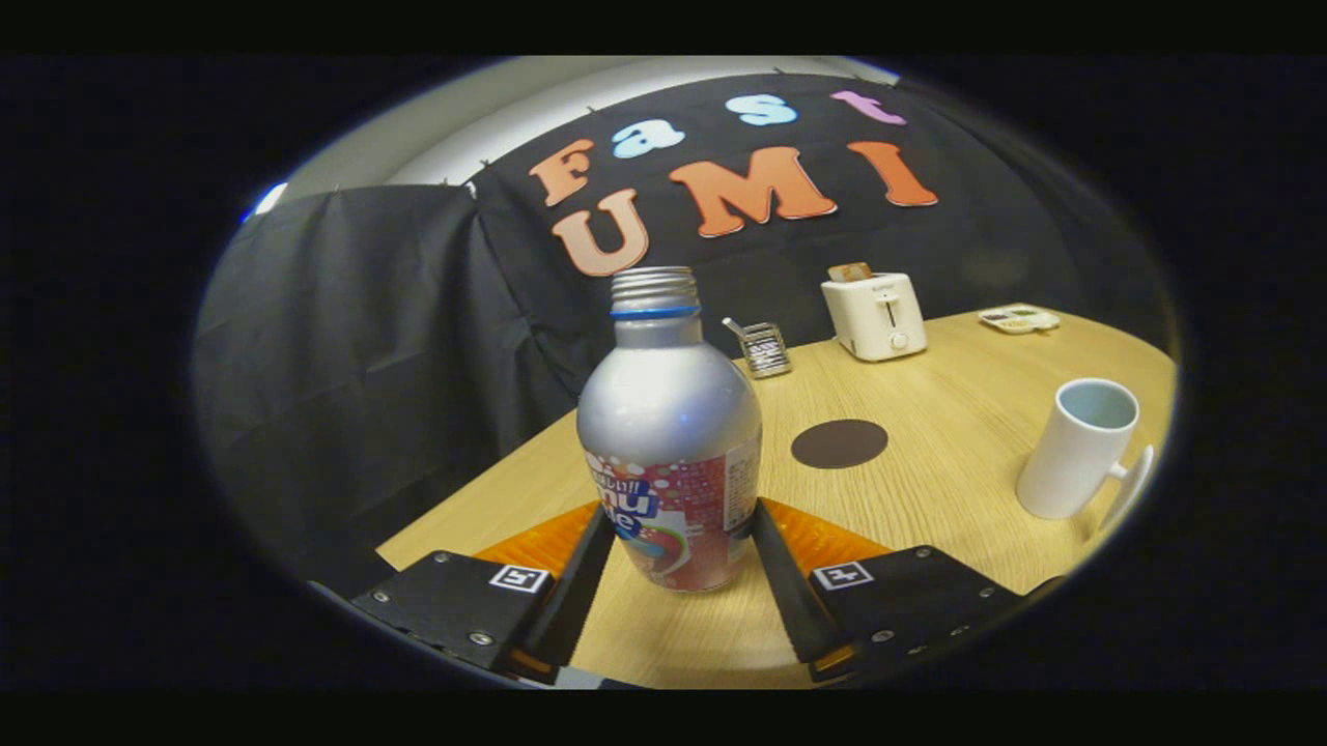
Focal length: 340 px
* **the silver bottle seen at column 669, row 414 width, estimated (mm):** 62
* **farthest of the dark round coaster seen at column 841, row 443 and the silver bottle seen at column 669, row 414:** dark round coaster
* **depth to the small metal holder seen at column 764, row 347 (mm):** 598
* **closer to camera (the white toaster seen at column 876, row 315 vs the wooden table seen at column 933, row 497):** wooden table
